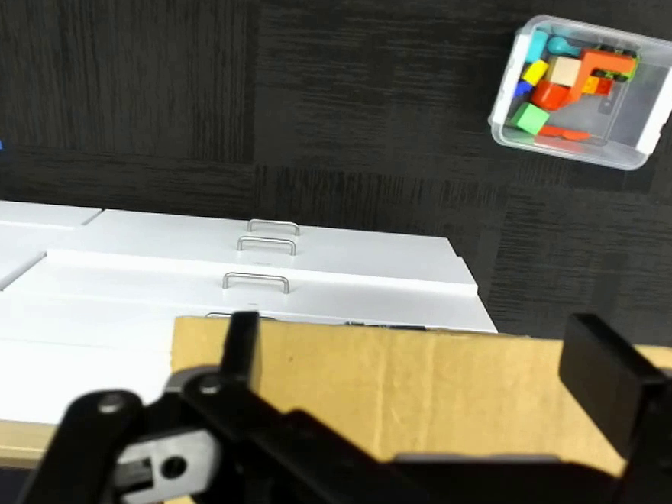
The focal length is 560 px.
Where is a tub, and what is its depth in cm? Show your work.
Location: (664, 111)
Edge pixels: (503, 75), (670, 111)
Span in the image = √((670 − 503)² + (111 − 75)²) = 171 px
Real span ≈ 34.5 cm
Distance from the camera = focal length × real span / span in the image = 560 × 34.5 / 171 = 113.0 cm
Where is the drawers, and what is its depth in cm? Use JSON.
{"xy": [274, 263], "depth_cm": 103.0}
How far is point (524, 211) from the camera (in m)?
1.357
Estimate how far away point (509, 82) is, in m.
1.140
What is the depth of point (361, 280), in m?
1.006
